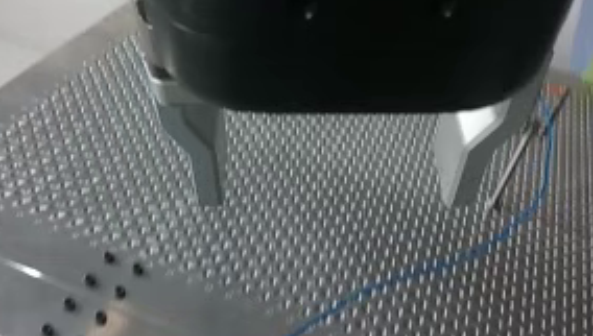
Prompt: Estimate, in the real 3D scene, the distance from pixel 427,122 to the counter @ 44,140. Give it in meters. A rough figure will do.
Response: 0.48m

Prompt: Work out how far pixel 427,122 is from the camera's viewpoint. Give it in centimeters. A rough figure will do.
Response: 85cm

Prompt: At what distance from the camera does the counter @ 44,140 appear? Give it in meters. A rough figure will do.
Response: 0.70m

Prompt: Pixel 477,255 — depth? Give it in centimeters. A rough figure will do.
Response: 67cm

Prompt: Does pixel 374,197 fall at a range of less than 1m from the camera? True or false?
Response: true

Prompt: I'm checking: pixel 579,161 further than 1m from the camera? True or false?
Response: false

